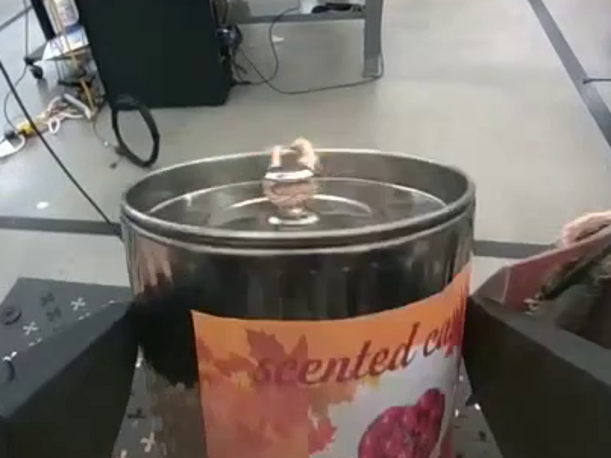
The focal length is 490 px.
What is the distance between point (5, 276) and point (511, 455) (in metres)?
1.867

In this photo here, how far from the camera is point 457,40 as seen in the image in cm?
272.7

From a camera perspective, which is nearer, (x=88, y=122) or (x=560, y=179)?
(x=560, y=179)

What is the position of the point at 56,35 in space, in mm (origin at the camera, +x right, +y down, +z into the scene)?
(-1473, -1147, 2777)

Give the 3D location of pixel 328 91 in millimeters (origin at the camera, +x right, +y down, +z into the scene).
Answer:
(102, -657, 2391)

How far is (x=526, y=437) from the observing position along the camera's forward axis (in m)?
0.087

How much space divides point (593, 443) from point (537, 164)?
202.5cm

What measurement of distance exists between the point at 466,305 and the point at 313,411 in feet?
0.129

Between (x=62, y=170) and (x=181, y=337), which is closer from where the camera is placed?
(x=181, y=337)

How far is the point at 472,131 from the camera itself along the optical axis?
6.867ft

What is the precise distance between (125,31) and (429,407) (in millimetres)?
2354

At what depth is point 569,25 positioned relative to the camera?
9.159 feet

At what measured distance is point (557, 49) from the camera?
2.594 meters

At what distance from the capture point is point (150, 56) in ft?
7.171

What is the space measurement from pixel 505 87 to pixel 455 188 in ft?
8.132

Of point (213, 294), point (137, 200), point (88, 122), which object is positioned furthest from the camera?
point (88, 122)

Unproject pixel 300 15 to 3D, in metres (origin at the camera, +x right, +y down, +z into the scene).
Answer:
(-0.029, -1.061, 2.467)

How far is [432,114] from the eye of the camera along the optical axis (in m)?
2.207

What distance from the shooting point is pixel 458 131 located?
209.8 centimetres

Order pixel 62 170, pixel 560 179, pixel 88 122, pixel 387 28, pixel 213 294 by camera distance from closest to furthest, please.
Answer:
pixel 213 294
pixel 560 179
pixel 62 170
pixel 88 122
pixel 387 28

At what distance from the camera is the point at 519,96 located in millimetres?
2274

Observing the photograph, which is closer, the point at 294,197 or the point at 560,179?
the point at 294,197

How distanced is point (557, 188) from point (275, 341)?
1.939 metres
